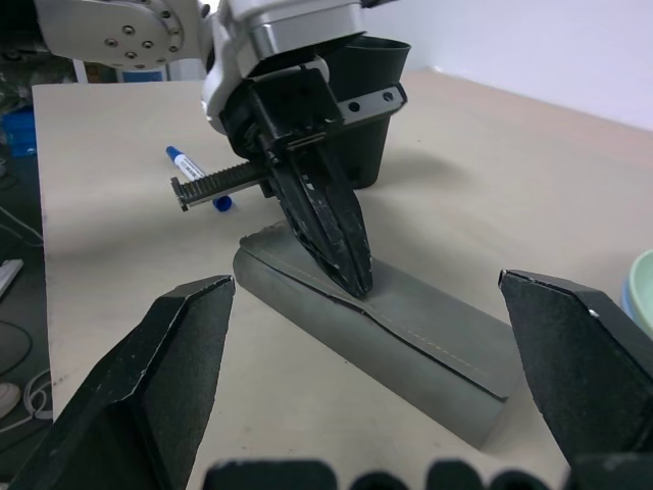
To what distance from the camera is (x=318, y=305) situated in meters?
0.194

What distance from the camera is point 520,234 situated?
0.308m

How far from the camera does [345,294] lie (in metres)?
0.187

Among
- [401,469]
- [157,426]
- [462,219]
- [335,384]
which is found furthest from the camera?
[462,219]

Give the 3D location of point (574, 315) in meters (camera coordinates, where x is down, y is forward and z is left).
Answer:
(0.013, 0.074, -0.047)

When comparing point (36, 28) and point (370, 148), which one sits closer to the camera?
point (36, 28)

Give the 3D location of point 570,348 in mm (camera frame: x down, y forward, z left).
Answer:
(20, 75, -47)

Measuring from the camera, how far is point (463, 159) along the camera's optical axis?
0.436 metres

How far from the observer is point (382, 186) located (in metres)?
0.360

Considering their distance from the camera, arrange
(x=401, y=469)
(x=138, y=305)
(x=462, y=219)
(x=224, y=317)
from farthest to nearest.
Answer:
1. (x=462, y=219)
2. (x=138, y=305)
3. (x=401, y=469)
4. (x=224, y=317)

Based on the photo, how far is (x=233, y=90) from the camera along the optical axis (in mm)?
181

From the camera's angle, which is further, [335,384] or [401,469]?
[335,384]

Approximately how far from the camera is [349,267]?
182 millimetres

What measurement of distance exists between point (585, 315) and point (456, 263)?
20.0 cm

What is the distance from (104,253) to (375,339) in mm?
181

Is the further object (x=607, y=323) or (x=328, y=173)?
(x=328, y=173)

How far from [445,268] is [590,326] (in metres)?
0.195

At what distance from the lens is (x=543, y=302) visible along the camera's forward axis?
8.4 centimetres

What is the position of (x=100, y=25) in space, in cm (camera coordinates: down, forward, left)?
(-11.1, 20.0, 11.2)

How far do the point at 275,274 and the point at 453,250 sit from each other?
13.8 centimetres

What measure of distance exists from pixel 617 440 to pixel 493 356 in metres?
0.106

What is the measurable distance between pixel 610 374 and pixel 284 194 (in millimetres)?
146

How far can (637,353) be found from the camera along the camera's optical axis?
6.3 cm
